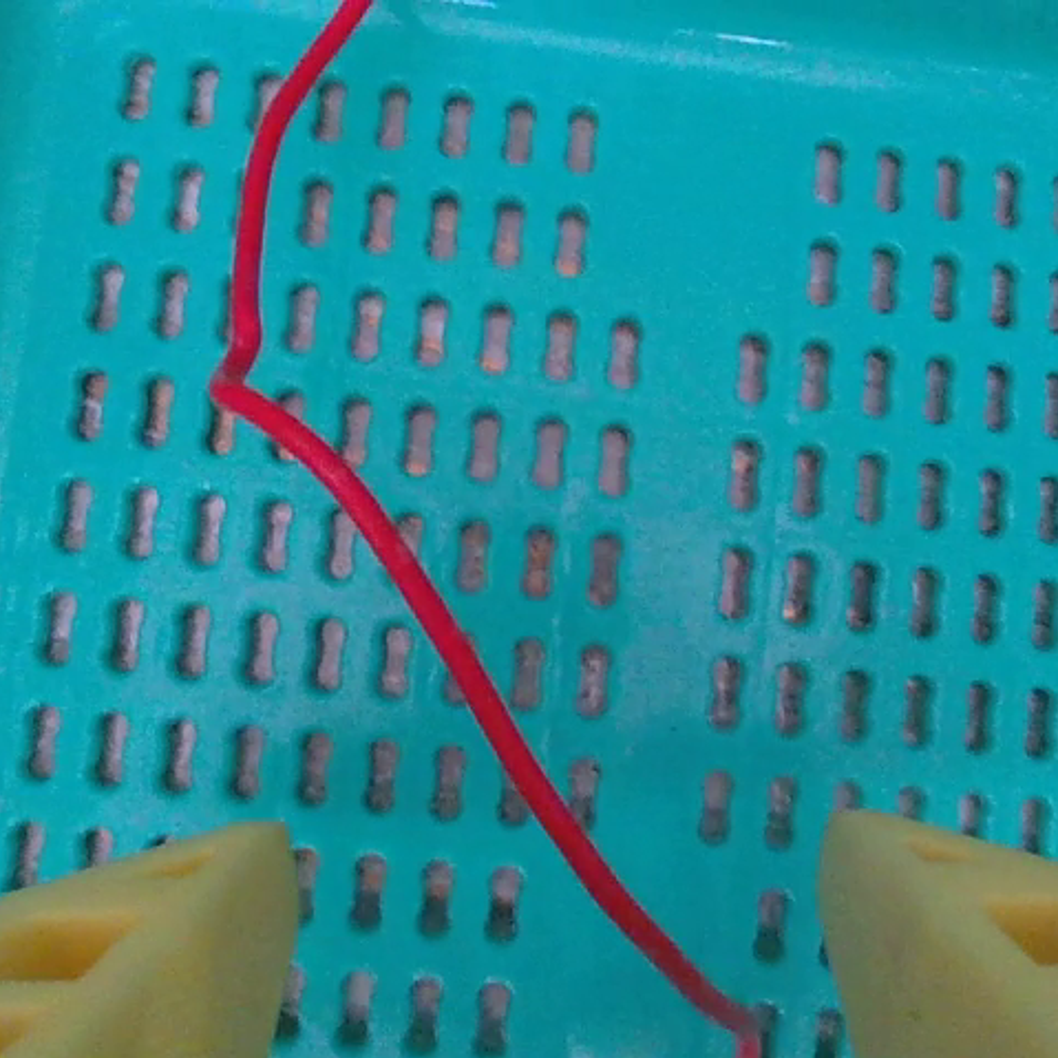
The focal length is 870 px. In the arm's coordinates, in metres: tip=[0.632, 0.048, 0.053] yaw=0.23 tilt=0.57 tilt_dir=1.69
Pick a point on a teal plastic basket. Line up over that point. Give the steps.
Teal plastic basket: pixel (778, 354)
Going straight down, the gripper lands at: (546, 817)
Gap right in the image ≈ 0.033 m
Gap up in the image ≈ 0.063 m
Image right, in the arm's axes = (cos(yaw), sin(yaw)) = (cos(0.23), sin(0.23)) = (0.974, 0.228)
Image up, in the arm's axes = (-sin(yaw), cos(yaw)) = (-0.228, 0.974)
Move = gap right × image right + gap up × image up = 0.033 × (0.974, 0.228) + 0.063 × (-0.228, 0.974) = (0.018, 0.069) m
Target = tip + move = (0.632, 0.048) + (0.018, 0.069) = (0.650, 0.117) m
Distance to move = √(0.018² + 0.069²) = 0.071 m
Already lined up (within 0.02 m)? 0.071 ≥ 0.02, so no
